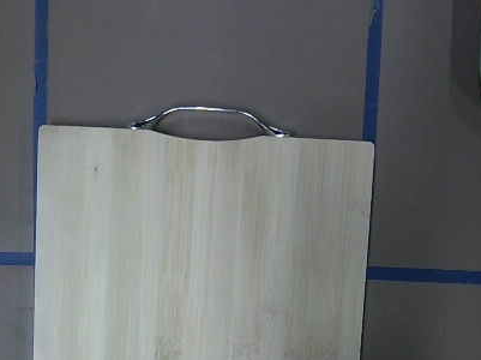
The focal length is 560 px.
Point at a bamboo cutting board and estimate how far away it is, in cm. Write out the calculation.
Location: (202, 264)
Opposite edges: (34, 333), (359, 350)
Size in pixels = √((359 − 34)² + (350 − 333)²) = 325 px
Real size ≈ 24.2 cm
Distance from the camera = focal length × real size / size in pixels = 560 × 24.2 / 325 = 41.7 cm
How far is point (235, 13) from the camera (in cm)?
39.9
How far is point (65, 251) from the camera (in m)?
0.41
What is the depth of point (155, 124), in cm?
40.6
